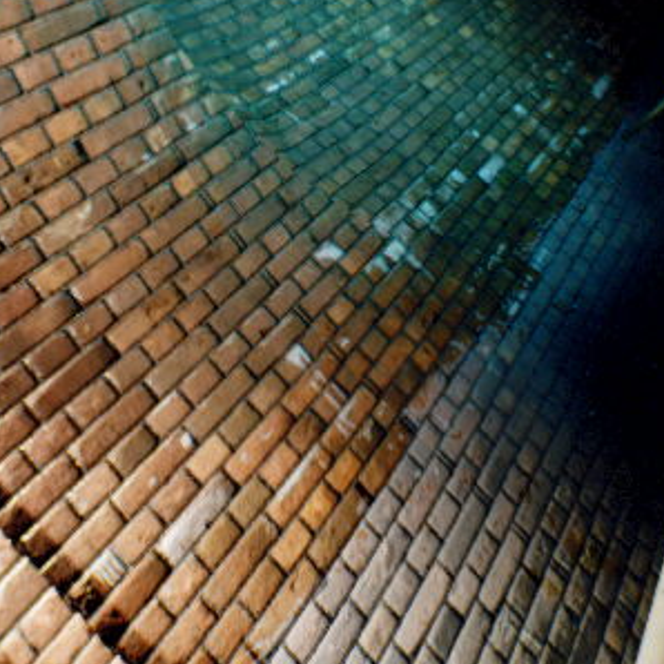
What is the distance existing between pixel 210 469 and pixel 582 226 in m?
2.45

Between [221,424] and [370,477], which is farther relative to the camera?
[370,477]

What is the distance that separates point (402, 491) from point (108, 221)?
1.36 m

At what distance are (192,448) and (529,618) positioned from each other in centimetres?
130

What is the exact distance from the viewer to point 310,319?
8.77ft

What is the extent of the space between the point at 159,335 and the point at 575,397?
6.04 feet

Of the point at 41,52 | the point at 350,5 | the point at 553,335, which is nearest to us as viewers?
the point at 41,52

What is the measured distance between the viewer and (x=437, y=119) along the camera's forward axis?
365 cm

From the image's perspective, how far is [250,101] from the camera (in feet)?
10.1

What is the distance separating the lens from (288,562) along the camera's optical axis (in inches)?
90.4

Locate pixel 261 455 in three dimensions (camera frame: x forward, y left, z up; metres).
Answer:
(2.38, 0.23, -0.38)

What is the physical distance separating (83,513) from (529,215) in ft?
8.39

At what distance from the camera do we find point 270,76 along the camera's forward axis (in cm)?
324

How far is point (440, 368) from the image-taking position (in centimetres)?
290

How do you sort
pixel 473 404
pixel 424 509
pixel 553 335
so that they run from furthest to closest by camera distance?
pixel 553 335
pixel 473 404
pixel 424 509

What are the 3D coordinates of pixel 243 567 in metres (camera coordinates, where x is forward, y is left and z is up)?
(2.22, 0.27, -0.68)

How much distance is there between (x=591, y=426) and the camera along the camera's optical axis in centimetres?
314

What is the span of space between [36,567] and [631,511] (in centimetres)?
227

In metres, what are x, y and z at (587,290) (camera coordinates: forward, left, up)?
(3.54, -1.24, 0.22)

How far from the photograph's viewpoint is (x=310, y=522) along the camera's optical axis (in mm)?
2379

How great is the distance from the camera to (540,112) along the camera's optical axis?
4086 millimetres

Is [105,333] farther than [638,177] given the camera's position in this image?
No

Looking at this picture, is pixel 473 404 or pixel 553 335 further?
pixel 553 335
